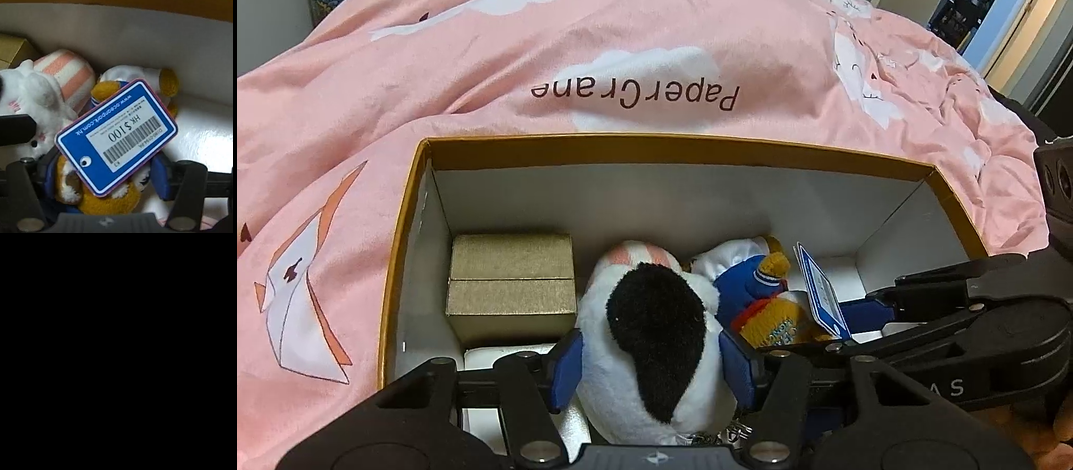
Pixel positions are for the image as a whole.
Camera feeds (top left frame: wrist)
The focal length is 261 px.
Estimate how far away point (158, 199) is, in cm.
17.1
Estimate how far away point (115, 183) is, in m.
0.113
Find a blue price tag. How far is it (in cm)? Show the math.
Pixel: (117, 141)
Opposite edges: (75, 169), (163, 105)
Apparent span = √((163 − 75)² + (169 − 105)²) = 109 px
True span ≈ 5.3 cm
Depth = focal length × true span ÷ apparent span = 261 × 5.3 ÷ 109 = 12.7 cm
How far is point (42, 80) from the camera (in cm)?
17.1
